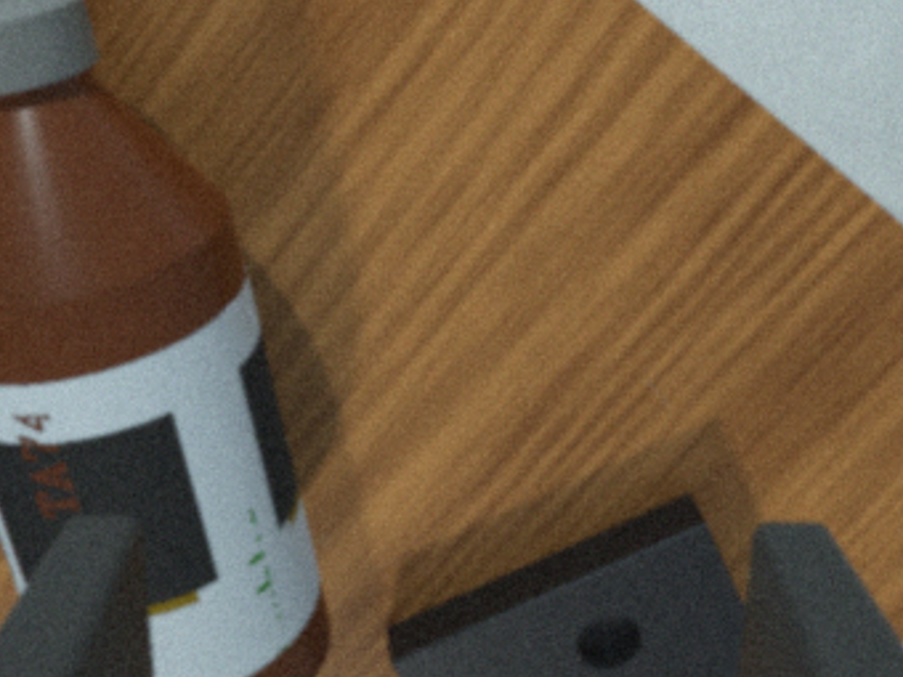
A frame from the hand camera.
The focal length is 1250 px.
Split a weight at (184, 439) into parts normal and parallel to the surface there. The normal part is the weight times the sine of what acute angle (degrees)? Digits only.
59

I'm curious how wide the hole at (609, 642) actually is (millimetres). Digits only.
18

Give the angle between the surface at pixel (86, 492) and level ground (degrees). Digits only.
6

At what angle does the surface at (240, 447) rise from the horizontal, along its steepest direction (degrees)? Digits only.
52

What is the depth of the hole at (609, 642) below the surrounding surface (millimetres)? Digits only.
6

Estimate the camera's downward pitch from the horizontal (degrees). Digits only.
62

